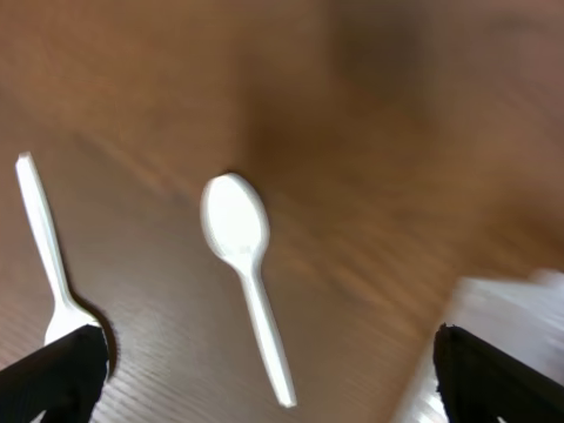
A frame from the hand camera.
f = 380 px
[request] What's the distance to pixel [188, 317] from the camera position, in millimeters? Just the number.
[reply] 262
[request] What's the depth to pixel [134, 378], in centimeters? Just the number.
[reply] 25.5
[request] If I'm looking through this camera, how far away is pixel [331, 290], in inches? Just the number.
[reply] 11.0
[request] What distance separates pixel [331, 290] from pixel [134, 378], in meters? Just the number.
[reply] 0.150
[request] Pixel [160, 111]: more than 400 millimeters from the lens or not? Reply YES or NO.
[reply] NO
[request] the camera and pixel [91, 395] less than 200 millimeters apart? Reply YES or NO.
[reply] YES
